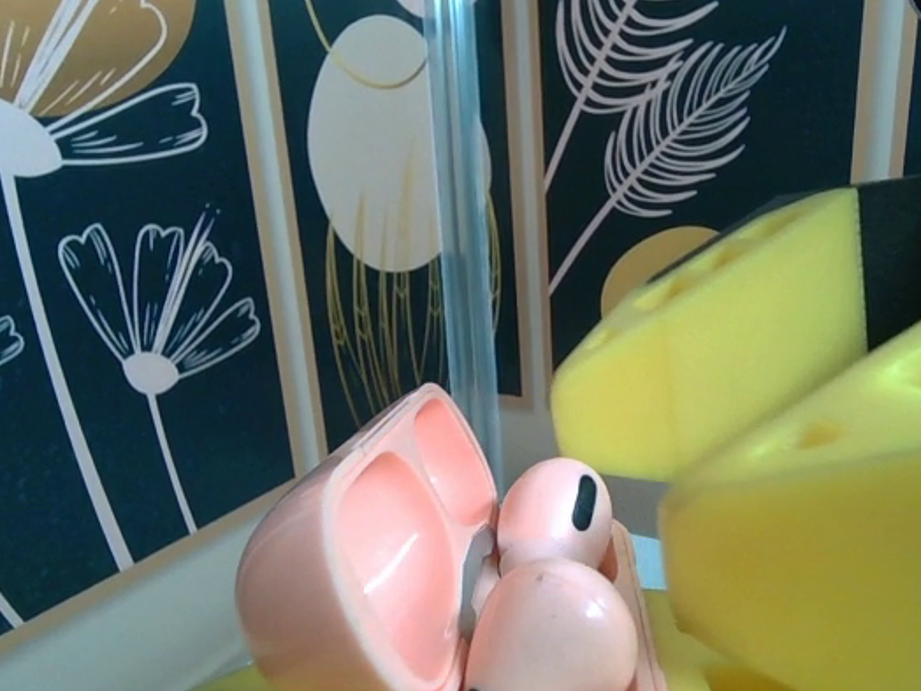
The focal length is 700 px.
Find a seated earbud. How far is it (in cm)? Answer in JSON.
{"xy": [552, 649], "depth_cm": 5.8}
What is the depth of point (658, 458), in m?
0.11
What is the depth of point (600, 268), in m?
0.76
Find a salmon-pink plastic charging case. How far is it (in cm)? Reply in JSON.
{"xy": [350, 588], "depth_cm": 5.5}
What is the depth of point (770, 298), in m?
0.11
